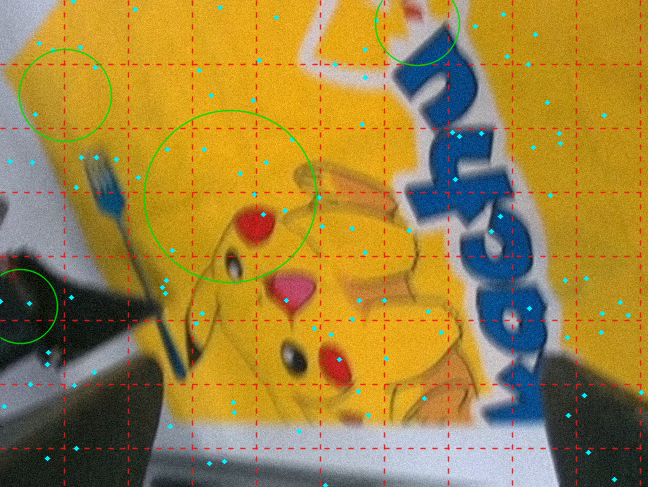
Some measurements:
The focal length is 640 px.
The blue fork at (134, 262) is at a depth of 0.606 m.
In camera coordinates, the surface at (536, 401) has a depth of 0.369 m.
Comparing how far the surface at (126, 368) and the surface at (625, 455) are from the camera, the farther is the surface at (126, 368).
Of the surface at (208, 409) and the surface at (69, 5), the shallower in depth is the surface at (69, 5).
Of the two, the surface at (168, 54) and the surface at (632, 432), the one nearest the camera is the surface at (632, 432).
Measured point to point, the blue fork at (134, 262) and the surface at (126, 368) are 0.495 m apart.
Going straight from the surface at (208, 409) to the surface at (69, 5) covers 0.372 m.
